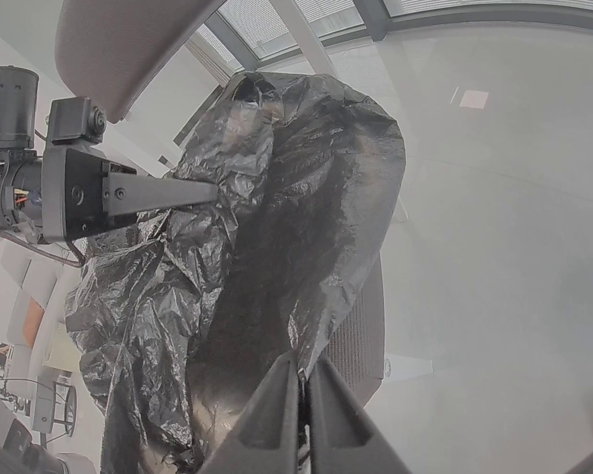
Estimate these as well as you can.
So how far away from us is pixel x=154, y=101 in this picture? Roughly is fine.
approx. 79 inches
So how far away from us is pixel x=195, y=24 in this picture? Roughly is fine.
approx. 10 inches
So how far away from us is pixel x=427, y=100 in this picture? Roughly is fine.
approx. 28 inches
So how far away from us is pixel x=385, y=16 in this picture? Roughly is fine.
approx. 40 inches
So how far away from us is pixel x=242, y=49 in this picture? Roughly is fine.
approx. 76 inches
